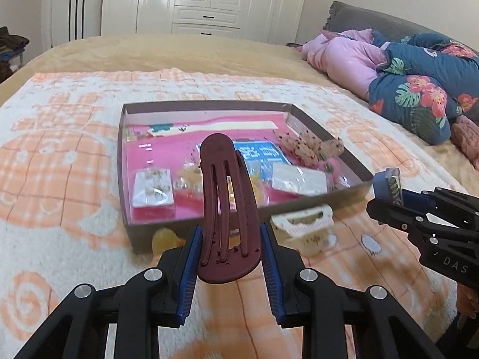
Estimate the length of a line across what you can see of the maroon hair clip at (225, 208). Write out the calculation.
Actual span ≈ 2.8 cm
Endpoints: (204, 208), (256, 209)
Apparent span = √((256 − 204)² + (209 − 208)²) = 52 px
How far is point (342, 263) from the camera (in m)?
0.202
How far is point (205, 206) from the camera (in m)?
0.128
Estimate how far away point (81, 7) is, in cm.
193.1
